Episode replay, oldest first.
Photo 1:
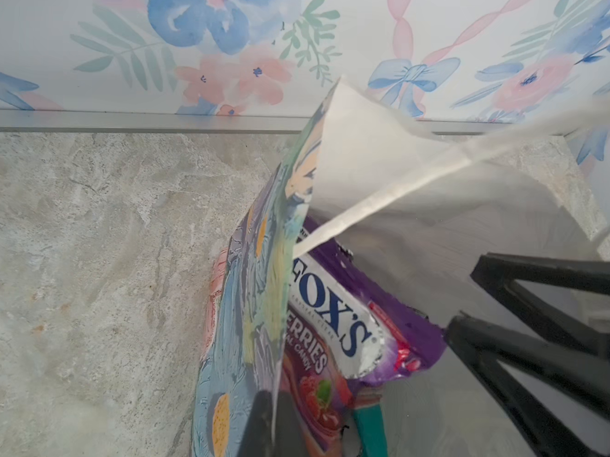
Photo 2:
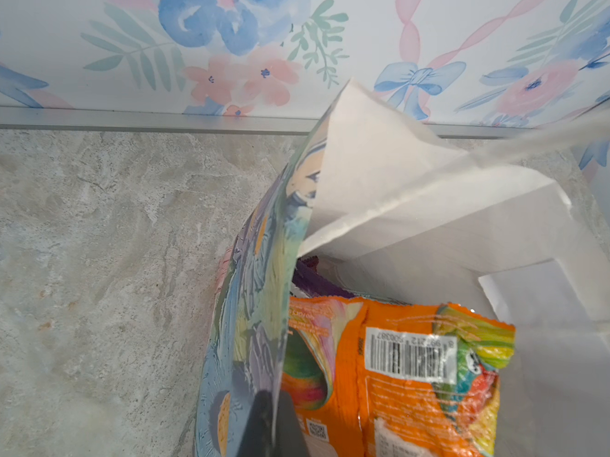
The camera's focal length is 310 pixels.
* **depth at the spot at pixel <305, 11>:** 33 cm
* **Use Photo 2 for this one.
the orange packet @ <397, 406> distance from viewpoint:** 13 cm
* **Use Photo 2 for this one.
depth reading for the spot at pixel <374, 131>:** 13 cm
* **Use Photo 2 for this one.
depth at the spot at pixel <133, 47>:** 31 cm
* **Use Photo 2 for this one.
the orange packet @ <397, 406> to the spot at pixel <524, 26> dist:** 52 cm
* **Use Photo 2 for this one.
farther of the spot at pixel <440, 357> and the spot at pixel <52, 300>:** the spot at pixel <52, 300>
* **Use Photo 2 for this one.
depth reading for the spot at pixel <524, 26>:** 45 cm
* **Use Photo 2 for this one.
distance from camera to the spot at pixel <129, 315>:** 29 cm
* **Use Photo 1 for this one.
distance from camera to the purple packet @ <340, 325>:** 16 cm
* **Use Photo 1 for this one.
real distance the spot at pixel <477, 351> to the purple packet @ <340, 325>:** 6 cm
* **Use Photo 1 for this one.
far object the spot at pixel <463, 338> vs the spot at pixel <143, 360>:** the spot at pixel <143, 360>
